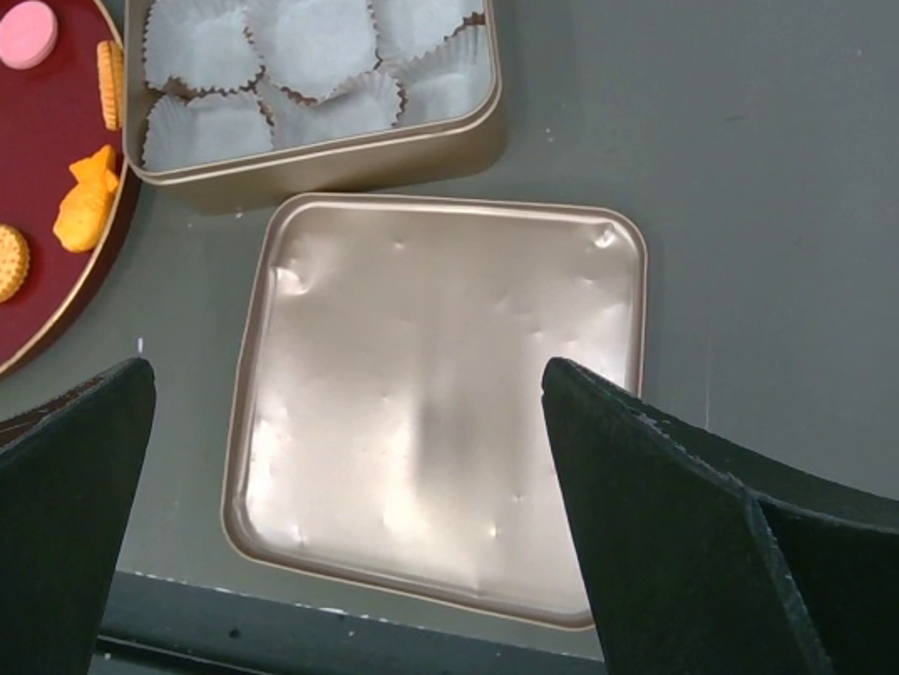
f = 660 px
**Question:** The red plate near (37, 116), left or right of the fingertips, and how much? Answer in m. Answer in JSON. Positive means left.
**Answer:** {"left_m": 0.199}

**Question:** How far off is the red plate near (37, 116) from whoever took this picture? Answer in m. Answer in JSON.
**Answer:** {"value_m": 0.407}

